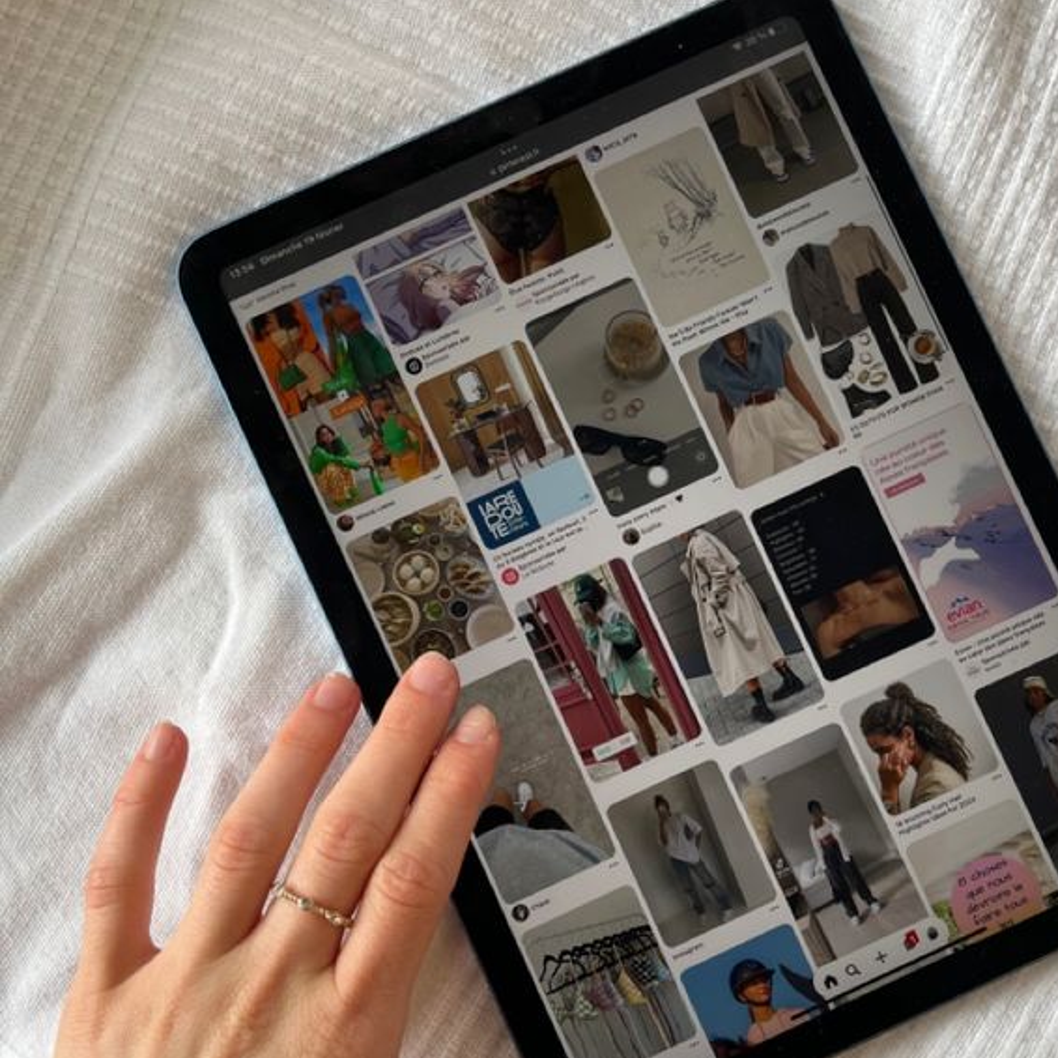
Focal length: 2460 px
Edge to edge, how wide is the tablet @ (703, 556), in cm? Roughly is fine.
About 17 centimeters.
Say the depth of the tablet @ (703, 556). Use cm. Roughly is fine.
About 59 centimeters.
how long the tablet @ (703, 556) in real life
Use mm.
About 248 millimeters.
